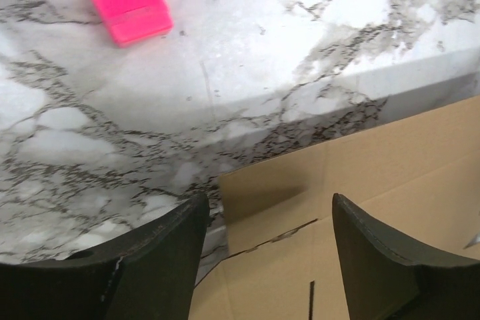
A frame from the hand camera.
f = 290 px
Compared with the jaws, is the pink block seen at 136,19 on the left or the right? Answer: From what I can see, left.
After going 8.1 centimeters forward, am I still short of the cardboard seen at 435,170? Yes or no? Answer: no
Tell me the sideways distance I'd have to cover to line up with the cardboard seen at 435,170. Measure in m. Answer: About 0.13 meters to the right.
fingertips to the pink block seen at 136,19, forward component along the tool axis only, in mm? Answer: Approx. 40 millimeters.
